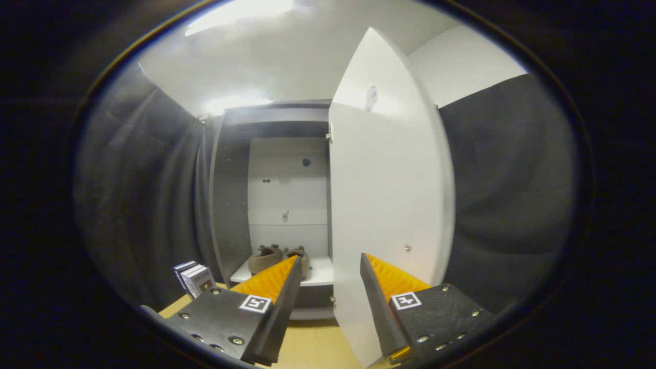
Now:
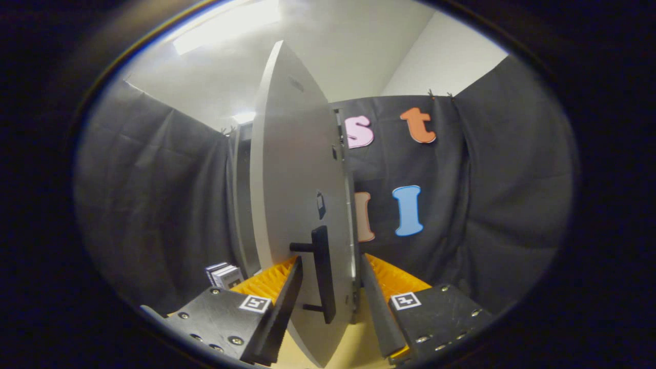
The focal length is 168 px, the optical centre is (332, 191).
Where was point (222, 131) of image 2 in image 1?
[198, 117]
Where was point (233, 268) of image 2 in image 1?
[203, 268]
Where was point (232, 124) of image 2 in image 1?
[211, 110]
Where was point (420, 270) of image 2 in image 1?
hidden
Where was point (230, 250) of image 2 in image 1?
[197, 248]
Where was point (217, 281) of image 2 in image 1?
[187, 282]
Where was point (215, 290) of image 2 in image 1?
on the gripper
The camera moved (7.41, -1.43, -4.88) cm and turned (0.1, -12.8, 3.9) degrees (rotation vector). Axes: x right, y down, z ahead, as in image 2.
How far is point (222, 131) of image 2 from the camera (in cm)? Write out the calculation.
Match in image 1: (198, 117)
Lens distortion: too large to triangulate
Depth ≈ 110.3 cm
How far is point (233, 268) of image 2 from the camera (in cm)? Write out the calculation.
Match in image 1: (203, 268)
Lens distortion: too large to triangulate
Depth ≈ 65.1 cm
